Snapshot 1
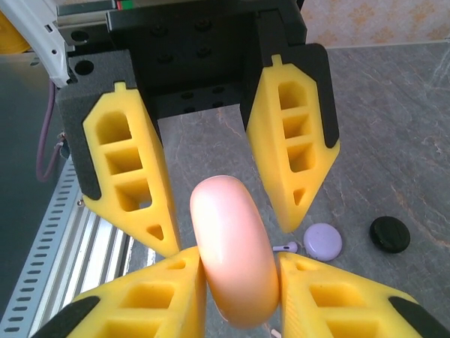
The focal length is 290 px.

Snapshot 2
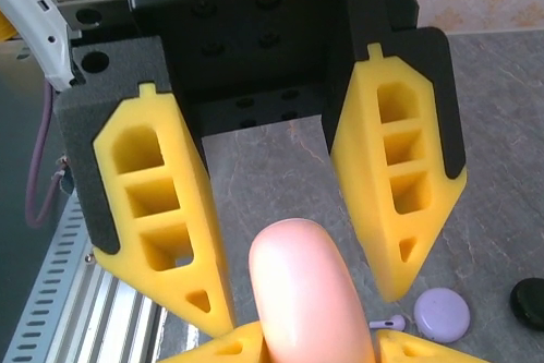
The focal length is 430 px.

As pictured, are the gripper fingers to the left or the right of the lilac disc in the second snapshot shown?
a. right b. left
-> b
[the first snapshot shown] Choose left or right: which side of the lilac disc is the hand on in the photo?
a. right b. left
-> b
